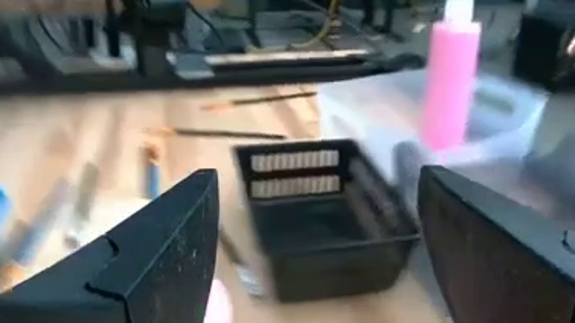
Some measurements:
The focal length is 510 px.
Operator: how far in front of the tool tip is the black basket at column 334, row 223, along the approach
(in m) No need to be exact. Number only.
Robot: 0.28
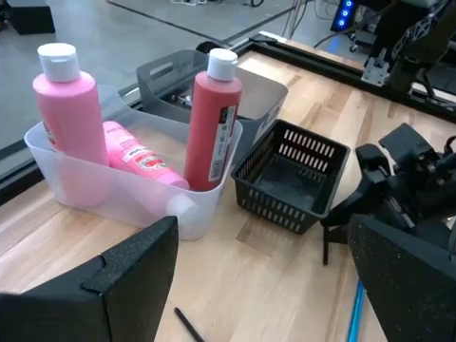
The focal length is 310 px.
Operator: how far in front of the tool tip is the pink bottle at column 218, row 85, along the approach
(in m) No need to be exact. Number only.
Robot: 0.21
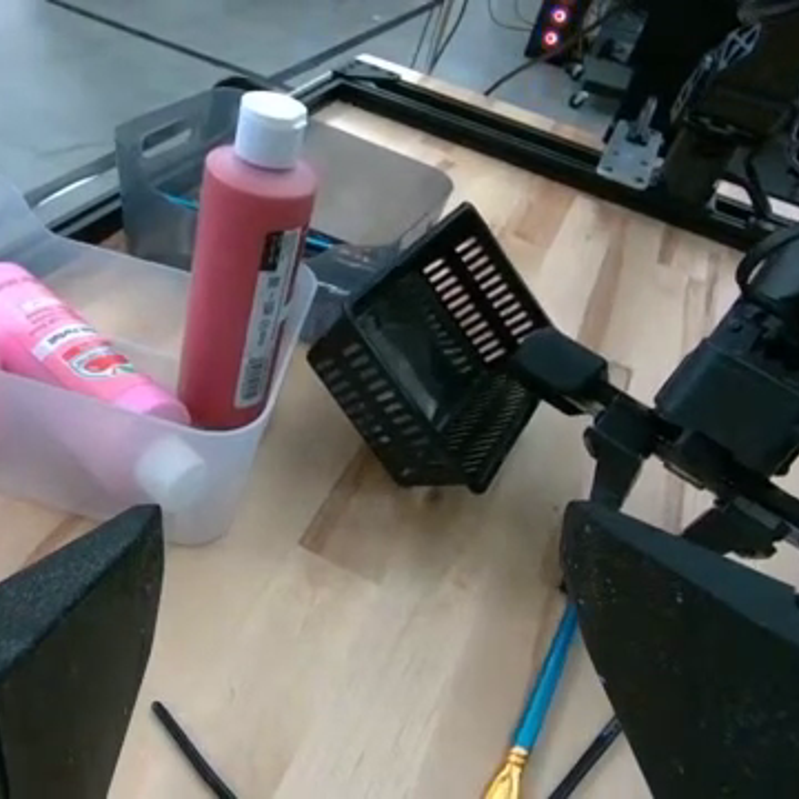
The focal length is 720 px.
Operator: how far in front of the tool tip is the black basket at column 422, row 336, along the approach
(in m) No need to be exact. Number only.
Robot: 0.28
